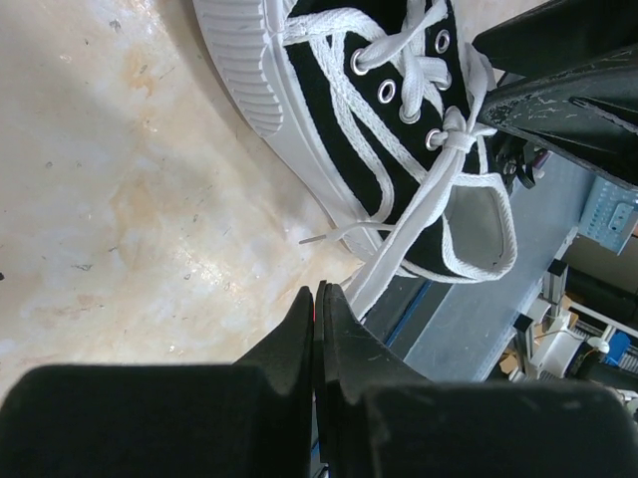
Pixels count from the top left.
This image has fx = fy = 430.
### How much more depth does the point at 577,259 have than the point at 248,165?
Around 148.6in

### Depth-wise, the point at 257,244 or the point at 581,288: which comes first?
The point at 257,244

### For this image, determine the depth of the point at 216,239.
Around 7.9in

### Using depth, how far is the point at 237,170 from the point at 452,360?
Around 18.7in

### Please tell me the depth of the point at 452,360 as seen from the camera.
Around 22.4in

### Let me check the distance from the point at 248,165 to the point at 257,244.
Around 1.7in

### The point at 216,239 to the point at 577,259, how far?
Around 177.3in

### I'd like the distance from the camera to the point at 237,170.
Around 7.6in

